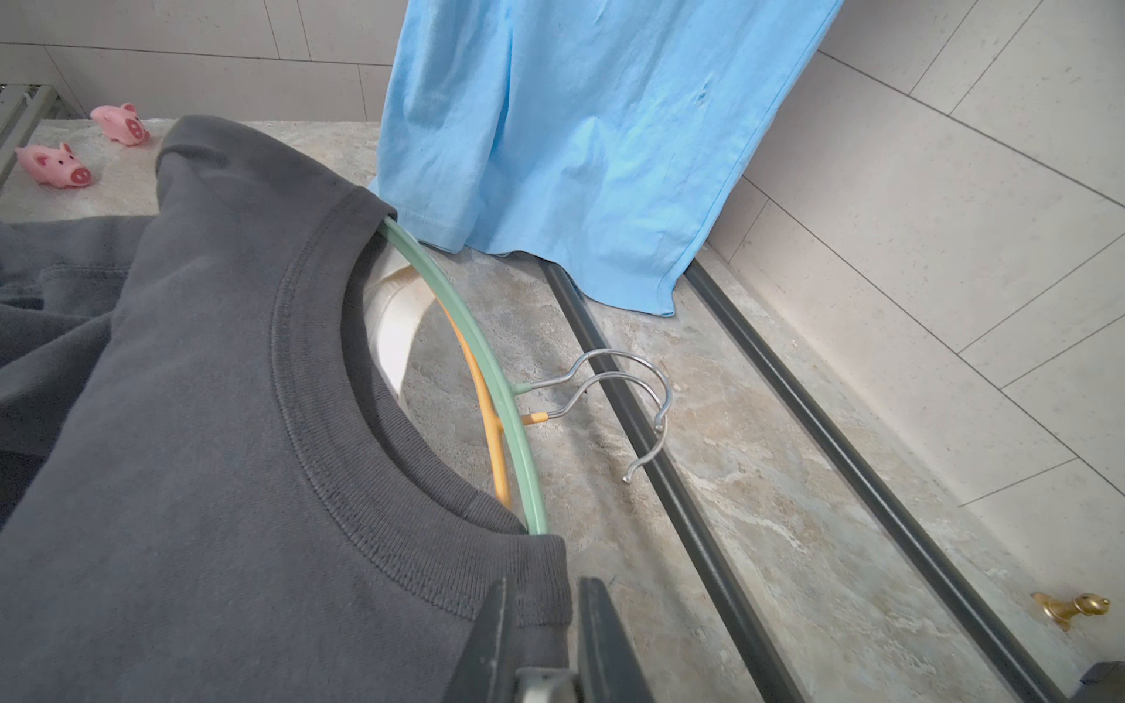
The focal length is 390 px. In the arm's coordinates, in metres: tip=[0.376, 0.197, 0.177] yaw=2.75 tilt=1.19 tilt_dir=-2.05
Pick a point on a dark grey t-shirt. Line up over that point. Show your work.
Dark grey t-shirt: at (248, 545)
Spot straight below the gripper: (487, 678)
Error right in the image: about -0.084 m
Error up in the image: about 0.016 m
Image right, in the arm's axes = (cos(yaw), sin(yaw)) = (cos(2.75), sin(2.75)) = (-0.924, 0.382)
Image up, in the arm's axes = (-sin(yaw), cos(yaw)) = (-0.382, -0.924)
Move = error right * image right + error up * image up = -0.084 * (-0.924, 0.382) + 0.016 * (-0.382, -0.924) = (0.072, -0.047) m
Target = tip + move = (0.376, 0.197) + (0.072, -0.047) = (0.448, 0.150) m
Length of the move = sqrt(0.072^2 + (-0.047)^2) = 0.086 m
Already lined up (within 0.02 m)? 0.086 >= 0.02, so no
